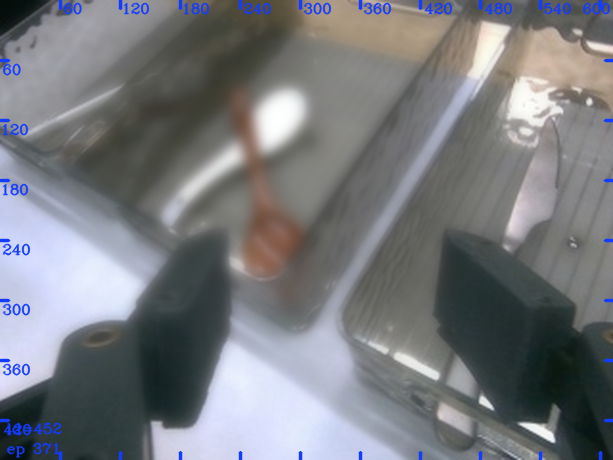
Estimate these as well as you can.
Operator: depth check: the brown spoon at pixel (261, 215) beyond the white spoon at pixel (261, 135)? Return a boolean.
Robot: False
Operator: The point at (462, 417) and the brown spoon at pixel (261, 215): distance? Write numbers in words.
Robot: One hundred fifty-five millimetres.
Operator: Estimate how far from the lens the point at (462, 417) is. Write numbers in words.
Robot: One hundred sixty-five millimetres.
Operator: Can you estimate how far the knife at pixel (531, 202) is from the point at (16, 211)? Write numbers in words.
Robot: Three hundred seventy-nine millimetres.
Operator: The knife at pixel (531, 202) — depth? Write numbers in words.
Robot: Two hundred fifty-eight millimetres.
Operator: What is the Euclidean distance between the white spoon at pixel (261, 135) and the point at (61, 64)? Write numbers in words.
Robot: Two hundred thirteen millimetres.
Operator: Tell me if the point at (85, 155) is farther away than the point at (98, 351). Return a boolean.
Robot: True
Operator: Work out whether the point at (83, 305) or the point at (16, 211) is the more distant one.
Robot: The point at (16, 211).
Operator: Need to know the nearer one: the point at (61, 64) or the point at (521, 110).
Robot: The point at (521, 110).
